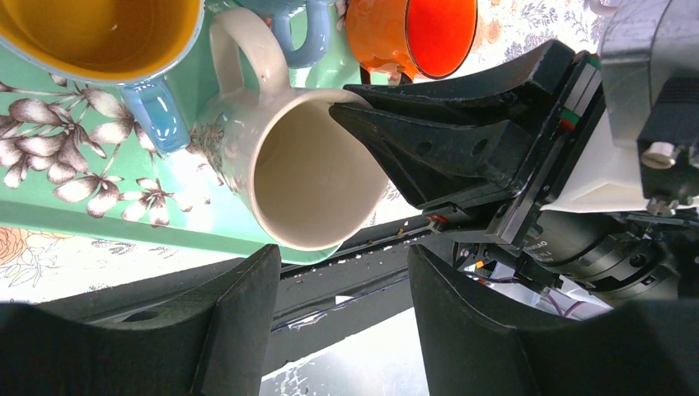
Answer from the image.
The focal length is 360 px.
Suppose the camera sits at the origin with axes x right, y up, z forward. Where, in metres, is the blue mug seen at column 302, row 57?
[-0.034, 0.101, 0.246]

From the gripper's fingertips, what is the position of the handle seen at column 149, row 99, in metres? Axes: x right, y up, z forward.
[-0.092, 0.067, 0.015]

